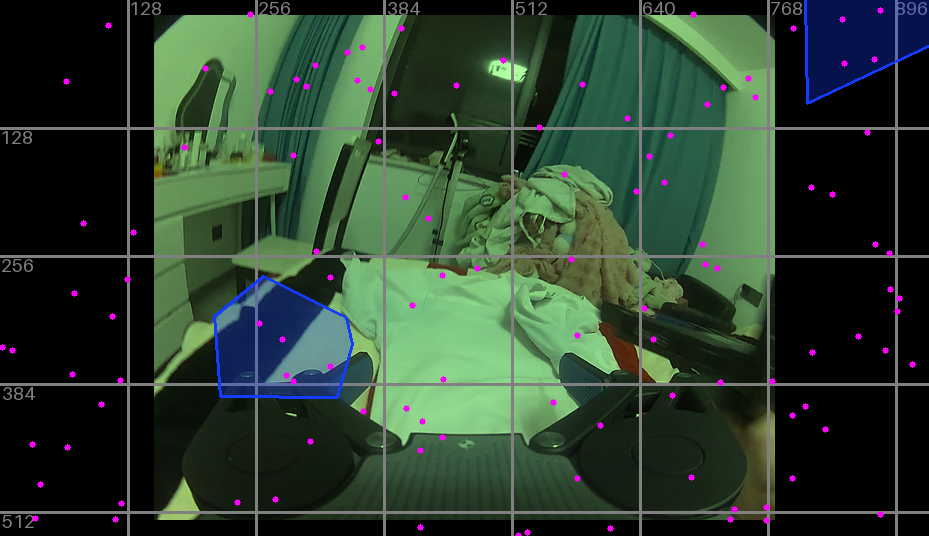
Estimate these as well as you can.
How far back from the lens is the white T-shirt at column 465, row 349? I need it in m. 0.417 m
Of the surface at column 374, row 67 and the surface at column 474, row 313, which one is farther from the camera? The surface at column 374, row 67
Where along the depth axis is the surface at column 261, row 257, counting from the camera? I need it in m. 1.020 m
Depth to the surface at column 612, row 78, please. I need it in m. 1.307 m
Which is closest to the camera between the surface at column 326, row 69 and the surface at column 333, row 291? The surface at column 333, row 291
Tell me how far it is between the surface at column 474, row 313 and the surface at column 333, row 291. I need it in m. 0.248 m
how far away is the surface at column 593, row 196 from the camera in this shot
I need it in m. 1.239 m
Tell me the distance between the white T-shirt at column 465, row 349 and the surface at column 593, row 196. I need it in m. 1.135 m
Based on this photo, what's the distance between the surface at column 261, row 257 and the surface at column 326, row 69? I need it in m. 1.172 m
